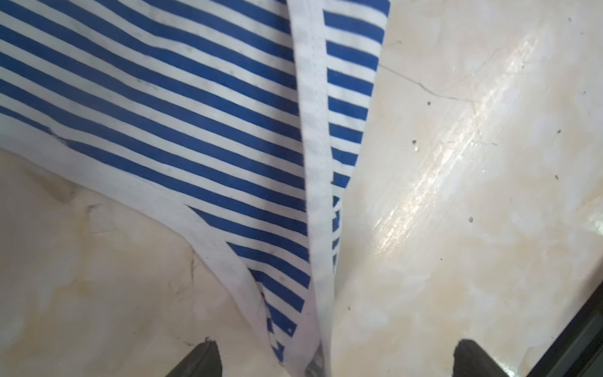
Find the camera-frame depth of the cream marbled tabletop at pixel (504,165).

5.5 in

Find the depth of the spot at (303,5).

5.0 in

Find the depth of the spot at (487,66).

5.2 in

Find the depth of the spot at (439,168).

5.5 in

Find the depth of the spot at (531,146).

5.5 in

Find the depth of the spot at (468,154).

5.5 in

